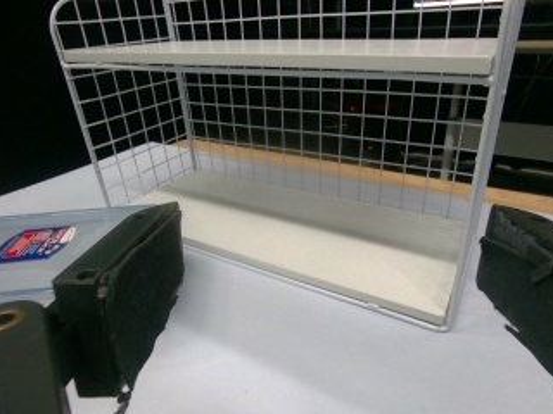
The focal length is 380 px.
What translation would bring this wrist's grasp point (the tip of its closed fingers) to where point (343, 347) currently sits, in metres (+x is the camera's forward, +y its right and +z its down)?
(0.167, 0.036, 0.099)

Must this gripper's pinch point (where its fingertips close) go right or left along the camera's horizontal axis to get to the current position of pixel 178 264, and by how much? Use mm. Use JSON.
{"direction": "left", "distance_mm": 39}

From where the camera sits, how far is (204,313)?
322 millimetres

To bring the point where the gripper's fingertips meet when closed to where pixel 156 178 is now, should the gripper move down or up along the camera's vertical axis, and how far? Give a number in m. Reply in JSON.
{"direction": "up", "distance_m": 0.050}

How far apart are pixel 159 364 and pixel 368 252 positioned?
20.6 cm

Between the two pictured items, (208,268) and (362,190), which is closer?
(208,268)

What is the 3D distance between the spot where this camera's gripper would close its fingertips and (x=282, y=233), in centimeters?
29.1

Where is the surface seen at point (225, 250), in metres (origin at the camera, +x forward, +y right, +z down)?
(0.384, -0.051, 0.045)

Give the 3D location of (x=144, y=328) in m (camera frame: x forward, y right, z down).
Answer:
(0.082, -0.028, 0.026)

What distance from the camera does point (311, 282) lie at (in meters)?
0.338

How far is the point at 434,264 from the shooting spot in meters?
0.336

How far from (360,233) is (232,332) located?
0.554ft

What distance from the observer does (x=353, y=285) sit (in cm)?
31.9

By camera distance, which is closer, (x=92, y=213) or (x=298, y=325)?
(x=298, y=325)

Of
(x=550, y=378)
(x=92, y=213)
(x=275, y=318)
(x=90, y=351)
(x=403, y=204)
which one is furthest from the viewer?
(x=403, y=204)

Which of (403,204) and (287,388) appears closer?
(287,388)

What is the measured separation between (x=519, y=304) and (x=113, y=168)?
675 millimetres

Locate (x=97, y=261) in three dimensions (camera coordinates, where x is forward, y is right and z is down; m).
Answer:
(0.074, -0.035, 0.011)

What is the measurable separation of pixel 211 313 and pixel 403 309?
0.521ft

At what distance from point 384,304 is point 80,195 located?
462 mm

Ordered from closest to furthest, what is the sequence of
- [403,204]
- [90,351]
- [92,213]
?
[90,351] → [92,213] → [403,204]

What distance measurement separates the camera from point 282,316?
1.026 feet

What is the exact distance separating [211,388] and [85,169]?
0.525 metres

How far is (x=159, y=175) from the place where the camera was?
1.989ft

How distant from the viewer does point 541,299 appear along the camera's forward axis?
0.215 ft

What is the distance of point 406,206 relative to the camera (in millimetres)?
458

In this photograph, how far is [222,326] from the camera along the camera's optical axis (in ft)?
1.008
